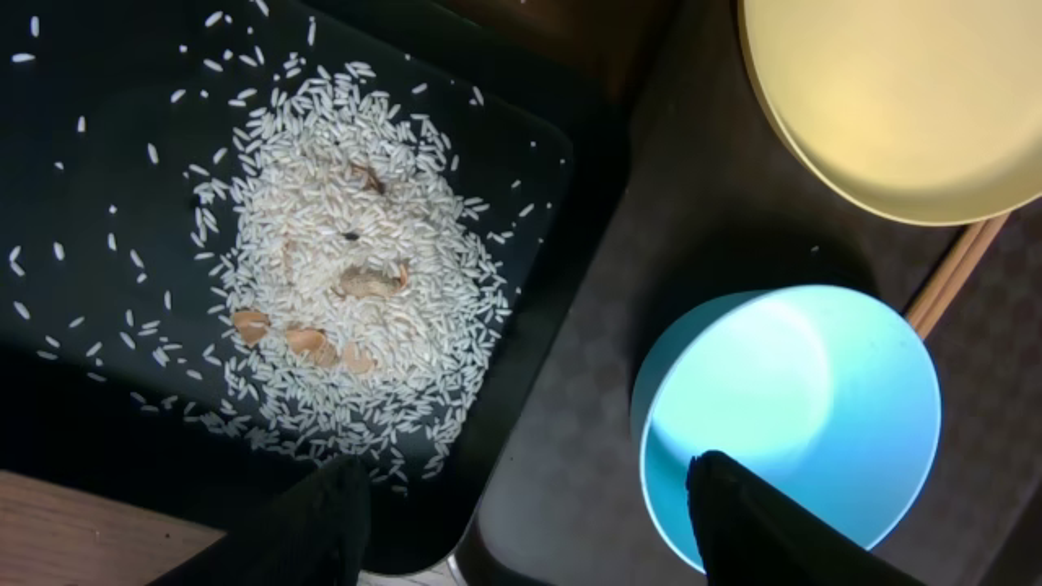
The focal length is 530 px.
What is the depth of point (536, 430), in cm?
22.9
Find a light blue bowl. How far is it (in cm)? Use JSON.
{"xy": [787, 380], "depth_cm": 23.8}
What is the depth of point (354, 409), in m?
0.216
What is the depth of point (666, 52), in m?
0.207
